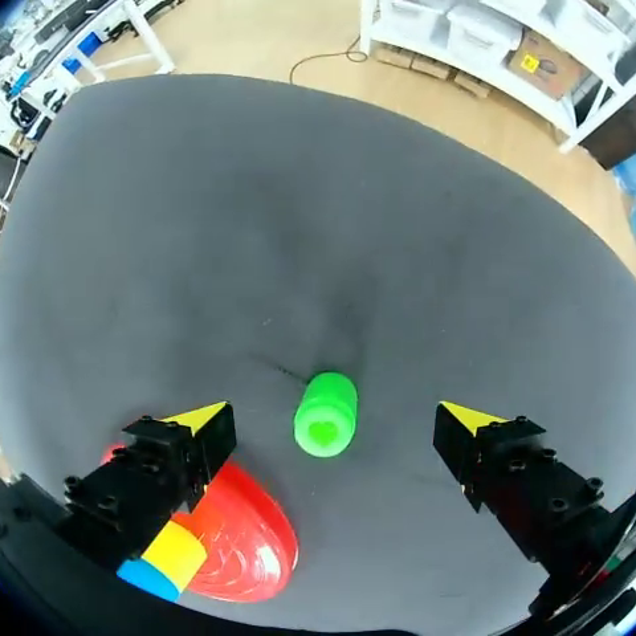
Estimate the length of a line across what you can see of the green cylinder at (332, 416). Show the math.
Actual size ≈ 2.4 cm
Edges: (300, 404), (357, 426)
Size in the image = √((357 - 300)² + (426 - 404)²) = 61 px
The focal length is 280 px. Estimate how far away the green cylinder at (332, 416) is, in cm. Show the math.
Distance = focal length · actual size / size in the image = 280 · 2.4 / 61 = 11.0 cm
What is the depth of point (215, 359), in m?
0.152
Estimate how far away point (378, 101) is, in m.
0.906
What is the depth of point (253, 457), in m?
0.149
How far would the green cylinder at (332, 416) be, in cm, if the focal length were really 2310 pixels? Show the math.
Distance = focal length · actual size / size in the image = 2310 · 2.4 / 61 = 90.9 cm
